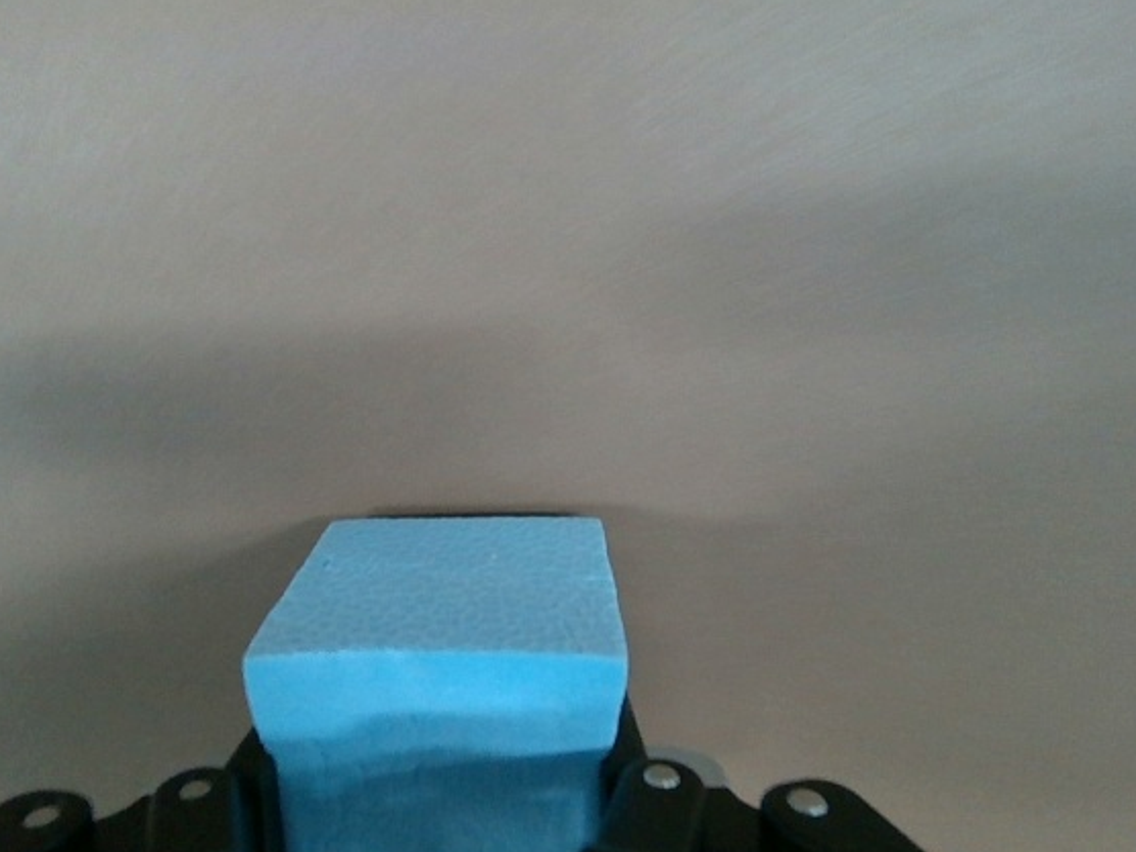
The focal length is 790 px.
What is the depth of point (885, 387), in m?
0.172
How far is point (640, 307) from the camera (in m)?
0.170
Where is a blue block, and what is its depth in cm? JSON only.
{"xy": [434, 667], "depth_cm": 12.1}
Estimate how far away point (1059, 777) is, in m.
0.193
